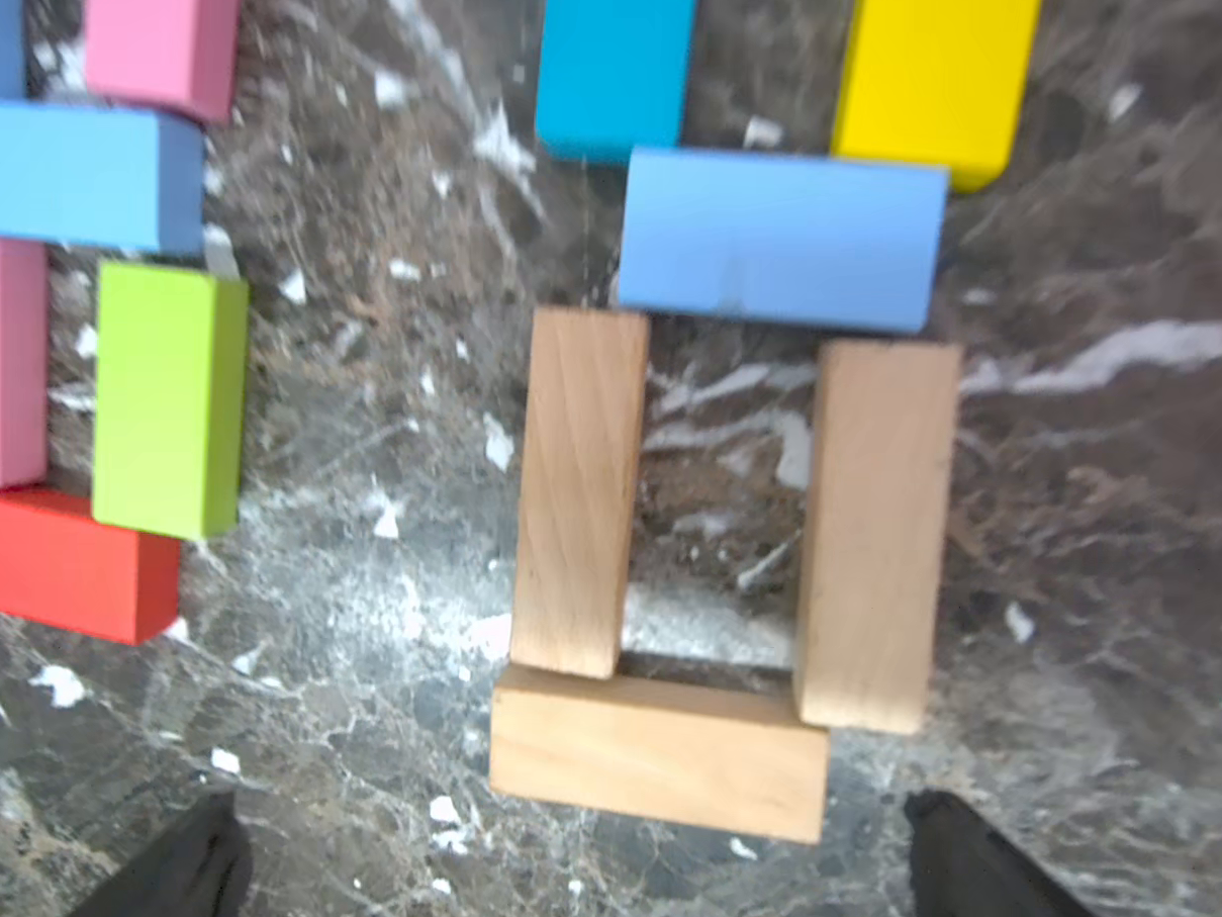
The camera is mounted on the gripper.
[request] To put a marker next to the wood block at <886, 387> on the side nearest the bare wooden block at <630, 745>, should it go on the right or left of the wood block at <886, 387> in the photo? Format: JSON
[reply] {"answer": "left"}
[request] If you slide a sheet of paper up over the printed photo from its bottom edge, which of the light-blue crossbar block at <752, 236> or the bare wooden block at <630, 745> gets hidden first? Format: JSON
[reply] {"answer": "the bare wooden block"}
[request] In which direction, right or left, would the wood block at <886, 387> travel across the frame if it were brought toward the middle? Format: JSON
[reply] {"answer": "left"}
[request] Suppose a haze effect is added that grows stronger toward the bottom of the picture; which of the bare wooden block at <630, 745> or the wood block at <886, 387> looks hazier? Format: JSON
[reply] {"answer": "the bare wooden block"}
